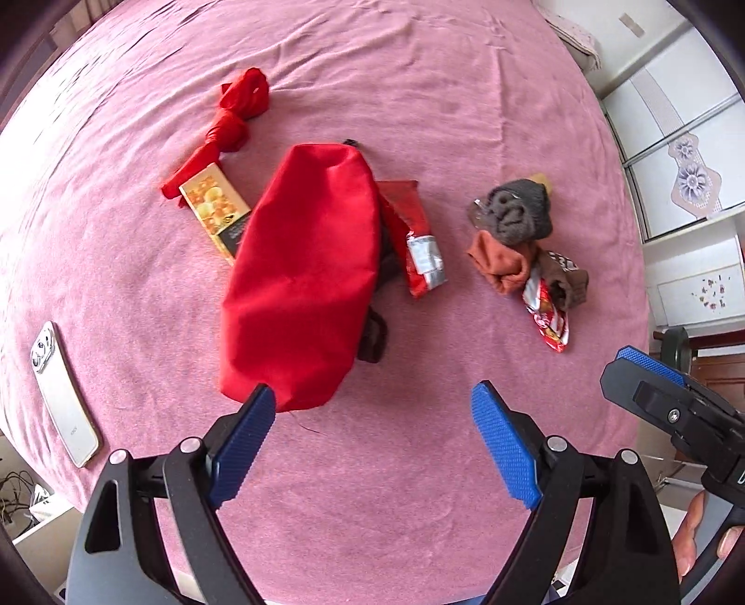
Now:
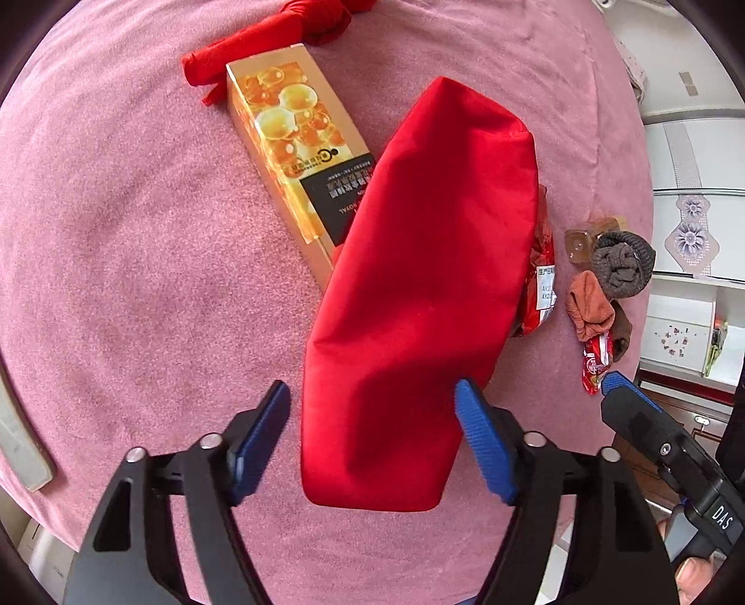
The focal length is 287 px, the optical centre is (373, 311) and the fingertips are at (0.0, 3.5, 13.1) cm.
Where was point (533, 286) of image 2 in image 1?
[410, 256]
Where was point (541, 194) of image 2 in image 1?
[388, 188]
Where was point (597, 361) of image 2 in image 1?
[545, 315]
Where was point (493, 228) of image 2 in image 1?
[344, 223]
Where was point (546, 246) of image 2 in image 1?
[410, 222]
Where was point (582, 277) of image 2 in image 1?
[476, 238]
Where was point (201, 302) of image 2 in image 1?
[192, 311]
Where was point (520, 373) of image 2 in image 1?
[436, 335]
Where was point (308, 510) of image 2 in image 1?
[270, 457]
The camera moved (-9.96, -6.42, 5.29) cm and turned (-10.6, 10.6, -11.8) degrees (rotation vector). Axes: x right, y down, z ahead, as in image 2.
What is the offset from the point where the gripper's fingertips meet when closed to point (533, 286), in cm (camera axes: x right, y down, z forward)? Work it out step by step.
Same point in image 1: (410, 256)
Lens distortion: too large to triangulate
Estimated depth ≈ 15.8 cm
Right of the camera ≈ 10.0 cm
Down from the camera ≈ -1.6 cm
From the fingertips = (right, down, depth) - fingertips = (10.0, -1.6, 15.8) - (0.0, 3.5, 13.1) = (10.0, -5.1, 2.7) cm
Between the fingers? no
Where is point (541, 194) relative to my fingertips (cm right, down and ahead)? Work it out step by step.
Same point in image 1: (388, 188)
Lens distortion: too large to triangulate
Estimated depth ≈ 15.6 cm
Right of the camera ≈ 11.2 cm
Down from the camera ≈ -7.8 cm
From the fingertips = (right, down, depth) - fingertips = (11.2, -7.8, 15.6) - (0.0, 3.5, 13.1) = (11.2, -11.3, 2.5) cm
Between the fingers? no
